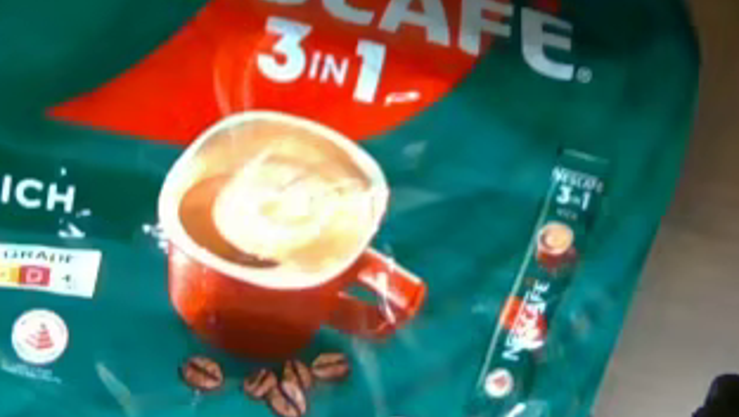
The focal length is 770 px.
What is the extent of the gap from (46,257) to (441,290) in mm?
103

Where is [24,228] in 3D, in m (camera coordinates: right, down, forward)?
(-0.086, 0.005, 0.187)

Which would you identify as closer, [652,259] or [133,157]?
[133,157]

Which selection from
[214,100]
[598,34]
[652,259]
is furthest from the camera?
[652,259]

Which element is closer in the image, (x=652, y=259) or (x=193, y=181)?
(x=193, y=181)

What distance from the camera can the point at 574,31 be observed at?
20.3cm

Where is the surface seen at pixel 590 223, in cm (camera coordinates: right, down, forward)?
(5.7, 0.4, 20.5)

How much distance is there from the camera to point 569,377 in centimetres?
21.8

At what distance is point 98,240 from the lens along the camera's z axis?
19.5 cm

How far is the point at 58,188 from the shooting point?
184 mm

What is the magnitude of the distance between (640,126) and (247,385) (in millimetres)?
125

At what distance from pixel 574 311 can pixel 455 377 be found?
0.036 meters

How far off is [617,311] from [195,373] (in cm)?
11.6

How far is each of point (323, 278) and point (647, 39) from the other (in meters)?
0.108

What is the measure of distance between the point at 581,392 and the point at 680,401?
0.354 feet

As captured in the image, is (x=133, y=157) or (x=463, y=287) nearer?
(x=133, y=157)

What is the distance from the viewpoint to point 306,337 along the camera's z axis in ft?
0.702

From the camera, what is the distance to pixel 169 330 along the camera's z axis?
211 millimetres

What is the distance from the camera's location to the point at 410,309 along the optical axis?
0.210 metres

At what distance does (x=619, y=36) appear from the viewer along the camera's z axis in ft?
0.676

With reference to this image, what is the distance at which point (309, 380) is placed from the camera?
8.45 inches

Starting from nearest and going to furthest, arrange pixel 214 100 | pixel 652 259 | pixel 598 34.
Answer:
pixel 214 100, pixel 598 34, pixel 652 259

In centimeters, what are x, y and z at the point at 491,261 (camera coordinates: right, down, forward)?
(3.2, 1.4, 20.6)
